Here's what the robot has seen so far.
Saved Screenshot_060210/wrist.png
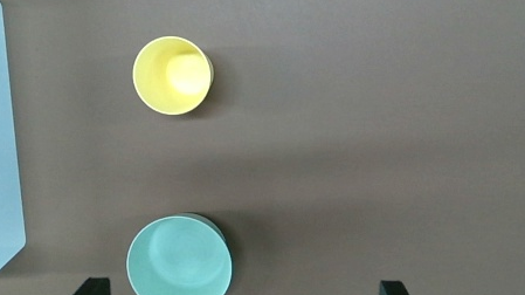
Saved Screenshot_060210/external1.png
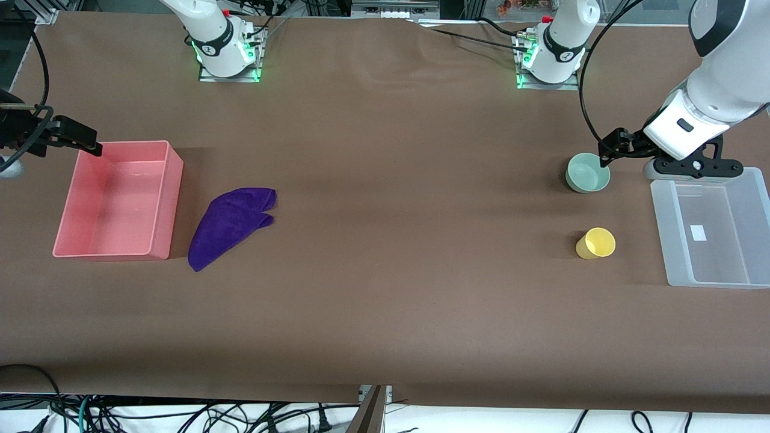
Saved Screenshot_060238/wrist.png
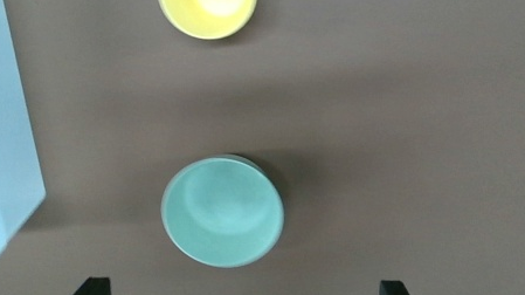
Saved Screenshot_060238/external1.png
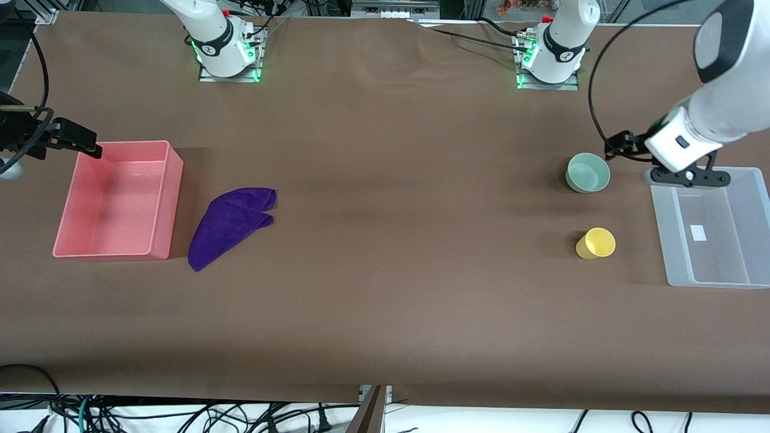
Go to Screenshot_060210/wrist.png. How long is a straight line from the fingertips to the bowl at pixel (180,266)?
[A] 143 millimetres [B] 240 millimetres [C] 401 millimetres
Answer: [C]
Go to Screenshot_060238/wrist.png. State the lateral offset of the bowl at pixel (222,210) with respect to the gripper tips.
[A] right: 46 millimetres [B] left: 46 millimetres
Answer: [B]
